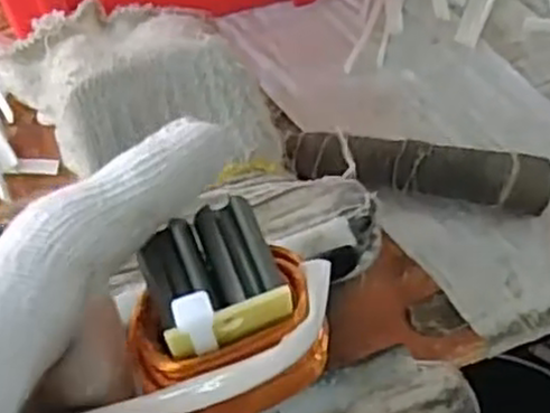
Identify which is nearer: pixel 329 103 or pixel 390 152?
pixel 390 152

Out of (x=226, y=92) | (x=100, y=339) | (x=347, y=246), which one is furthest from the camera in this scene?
(x=226, y=92)

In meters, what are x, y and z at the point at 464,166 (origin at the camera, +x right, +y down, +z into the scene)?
(0.092, -0.020, 0.403)

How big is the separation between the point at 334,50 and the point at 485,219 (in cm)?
13.0

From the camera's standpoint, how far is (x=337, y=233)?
266 millimetres

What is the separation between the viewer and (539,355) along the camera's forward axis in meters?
1.24

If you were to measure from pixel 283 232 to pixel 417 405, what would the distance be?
6.9 cm

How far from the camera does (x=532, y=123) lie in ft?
1.46

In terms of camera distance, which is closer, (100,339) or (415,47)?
(100,339)

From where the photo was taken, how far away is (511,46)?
0.47 m

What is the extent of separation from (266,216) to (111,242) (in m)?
0.09

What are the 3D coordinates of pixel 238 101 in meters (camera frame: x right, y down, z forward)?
(-0.014, -0.040, 0.314)

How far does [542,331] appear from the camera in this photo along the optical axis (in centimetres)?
39.2

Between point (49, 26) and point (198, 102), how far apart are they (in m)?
0.10

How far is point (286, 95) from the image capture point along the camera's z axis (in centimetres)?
45.5

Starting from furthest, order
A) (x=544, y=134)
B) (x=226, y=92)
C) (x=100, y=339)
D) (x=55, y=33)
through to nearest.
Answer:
(x=544, y=134) > (x=55, y=33) > (x=226, y=92) > (x=100, y=339)

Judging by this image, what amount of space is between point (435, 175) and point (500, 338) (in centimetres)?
8.3

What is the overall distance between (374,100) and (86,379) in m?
0.28

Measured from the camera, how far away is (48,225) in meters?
0.18

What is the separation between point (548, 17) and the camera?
47.8cm

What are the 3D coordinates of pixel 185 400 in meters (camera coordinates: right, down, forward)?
(-0.021, 0.046, 0.197)

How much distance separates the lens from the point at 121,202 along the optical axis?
0.618 feet

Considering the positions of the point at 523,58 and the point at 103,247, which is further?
the point at 523,58
